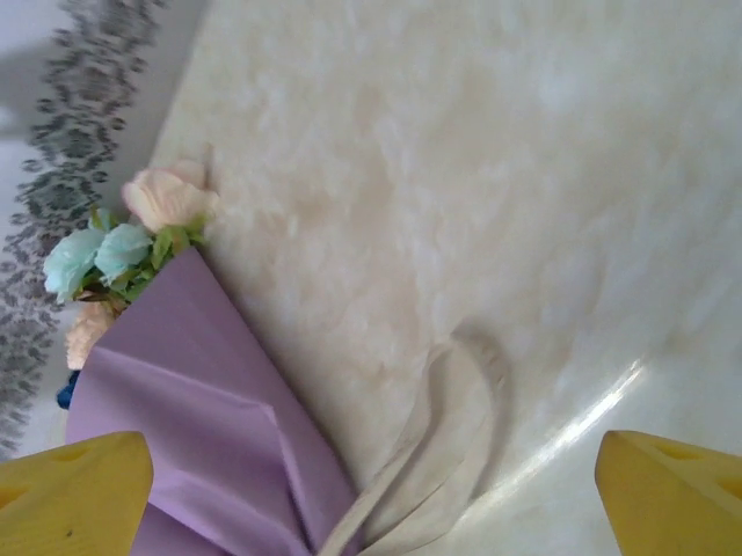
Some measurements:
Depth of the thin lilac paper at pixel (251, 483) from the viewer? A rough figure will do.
That's 28 cm.
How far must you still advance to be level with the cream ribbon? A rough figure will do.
Looks like 12 cm.
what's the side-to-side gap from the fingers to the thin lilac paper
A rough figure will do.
It comes to 7 cm left.
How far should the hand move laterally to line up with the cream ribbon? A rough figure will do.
Just about 4 cm right.
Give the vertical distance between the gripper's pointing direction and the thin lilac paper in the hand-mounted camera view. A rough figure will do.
Offset is 16 cm down.
